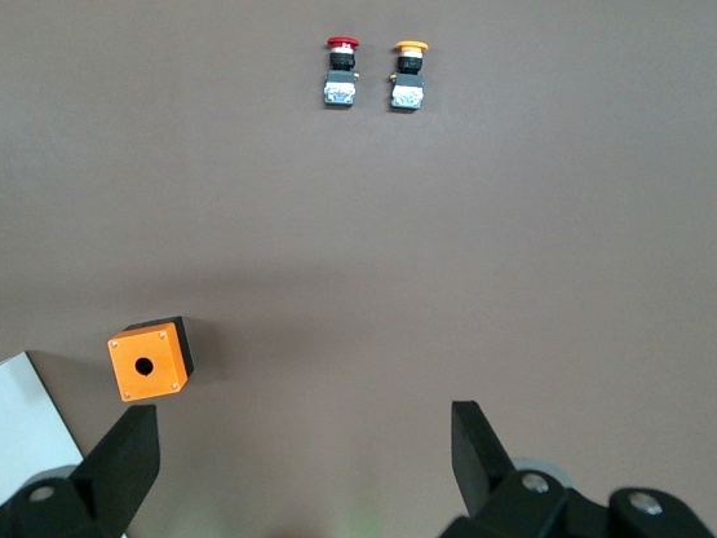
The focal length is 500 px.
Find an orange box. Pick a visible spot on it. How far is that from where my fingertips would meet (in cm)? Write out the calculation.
Where the fingertips would meet: at (304, 411), depth ≈ 16.4 cm
Orange box: at (151, 362), depth ≈ 60.1 cm
Forward = object depth − fingertip depth = 60.1 − 16.4 = 43.7 cm
Right of the fingertips ≈ -21.3 cm
Down from the fingertips ≈ 10.1 cm
Straight-line distance = √(forward² + right² + down²) = √(43.7² + (-21.3)² + 10.1²) = 49.7 cm
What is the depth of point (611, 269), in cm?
64.7
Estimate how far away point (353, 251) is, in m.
0.641
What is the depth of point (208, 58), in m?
0.612
